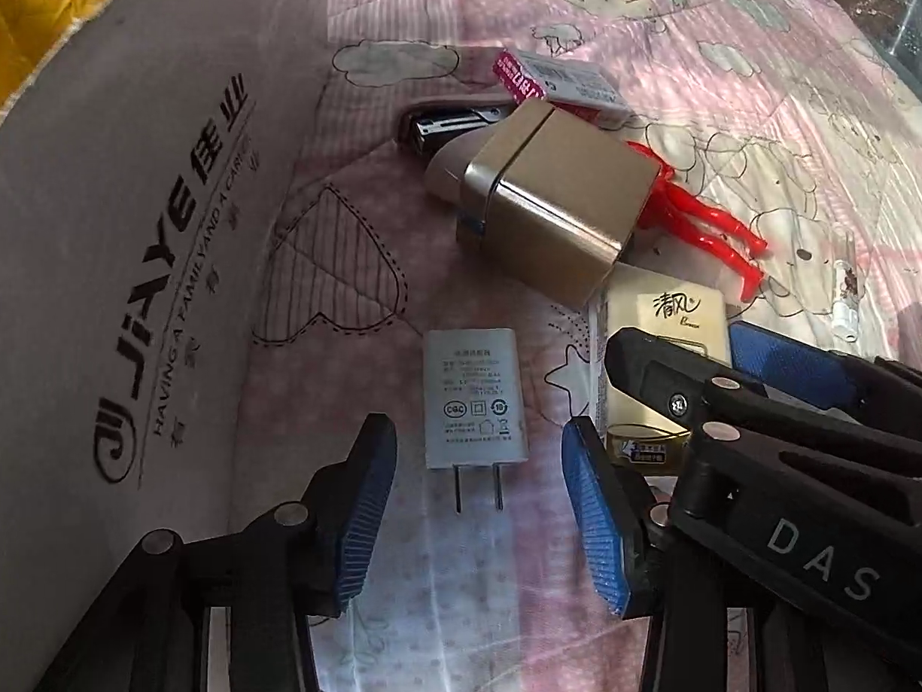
Query: is the gold box at (554,203) thinner than 0.035 m across
Write 1 for yes and 0 for no.
Result: 0
Query: Which is the more faraway one, the cardboard box at (102,248) or the gold box at (554,203)? Use a full sentence.
Result: Of the pair the cardboard box at (102,248) and the gold box at (554,203), the one farther out is the gold box.
Query: What's the distance between the black stapler at (448,124) and the grey plug-in charger at (475,399), in meters? Use a full sentence.
Result: Going straight from the black stapler to the grey plug-in charger covers 0.114 m.
Query: Report the point-to-point distance between the cardboard box at (102,248) and the gold box at (554,203). Answer in meters. Use a full sentence.
Result: The straight-line distance between the cardboard box at (102,248) and the gold box at (554,203) is 0.114 m.
